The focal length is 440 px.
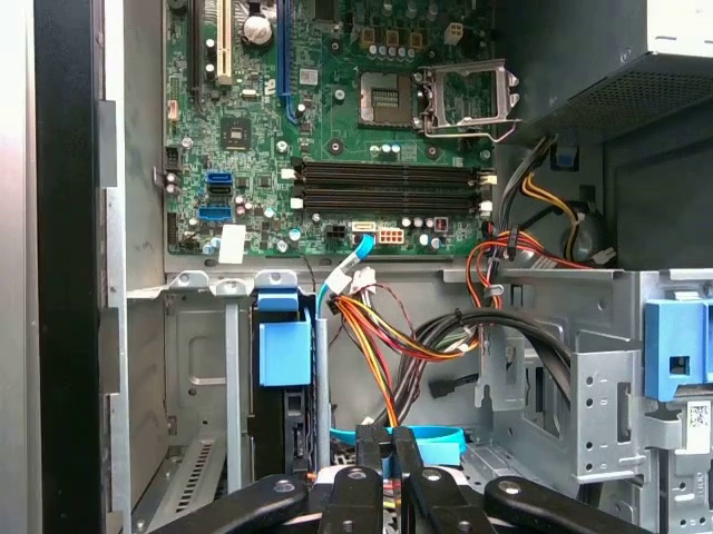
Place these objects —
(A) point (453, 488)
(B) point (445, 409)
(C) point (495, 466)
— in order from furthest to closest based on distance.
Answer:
(B) point (445, 409) → (C) point (495, 466) → (A) point (453, 488)

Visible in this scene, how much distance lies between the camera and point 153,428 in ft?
0.87

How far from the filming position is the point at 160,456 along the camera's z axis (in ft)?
0.94

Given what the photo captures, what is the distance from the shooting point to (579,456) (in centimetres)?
19.8

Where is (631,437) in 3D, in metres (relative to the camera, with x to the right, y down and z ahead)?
(0.128, 0.077, 0.203)

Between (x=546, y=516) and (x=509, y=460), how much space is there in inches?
9.58

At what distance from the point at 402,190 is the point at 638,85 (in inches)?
6.13

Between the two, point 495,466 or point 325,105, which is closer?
point 495,466

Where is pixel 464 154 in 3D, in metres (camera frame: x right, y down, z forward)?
(0.083, -0.092, 0.339)

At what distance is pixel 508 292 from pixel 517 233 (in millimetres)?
58

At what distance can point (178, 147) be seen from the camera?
0.974 ft

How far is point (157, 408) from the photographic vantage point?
0.928 ft

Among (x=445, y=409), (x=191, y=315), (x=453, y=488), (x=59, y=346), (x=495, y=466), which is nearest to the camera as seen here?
(x=453, y=488)

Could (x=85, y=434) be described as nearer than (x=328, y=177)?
Yes

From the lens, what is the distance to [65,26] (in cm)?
15.0

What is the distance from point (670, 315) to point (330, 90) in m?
0.26

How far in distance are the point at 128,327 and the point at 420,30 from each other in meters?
0.29

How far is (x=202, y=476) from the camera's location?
10.03 inches

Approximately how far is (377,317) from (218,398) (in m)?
0.14

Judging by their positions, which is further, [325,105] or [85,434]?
[325,105]

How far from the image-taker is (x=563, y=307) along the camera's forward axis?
0.860ft

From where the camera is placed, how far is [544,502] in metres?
0.10

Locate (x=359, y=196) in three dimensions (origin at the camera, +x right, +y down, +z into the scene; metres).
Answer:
(0.002, -0.056, 0.321)
